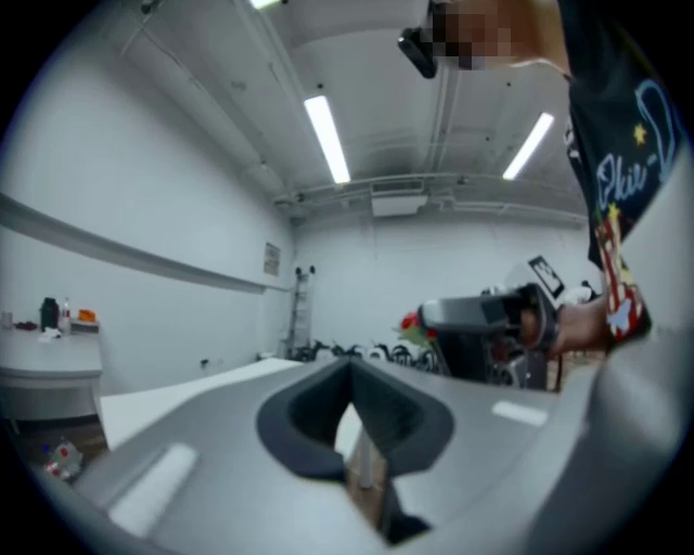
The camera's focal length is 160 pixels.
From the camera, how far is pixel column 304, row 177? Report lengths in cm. 257.2 centimetres
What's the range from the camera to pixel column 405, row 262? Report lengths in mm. 2951 millimetres
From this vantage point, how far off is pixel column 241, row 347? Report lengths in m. 1.992 metres
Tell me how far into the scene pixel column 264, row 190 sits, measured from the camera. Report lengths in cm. 248.0 centimetres
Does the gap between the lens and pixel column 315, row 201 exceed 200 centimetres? yes
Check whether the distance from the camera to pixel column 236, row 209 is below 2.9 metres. yes
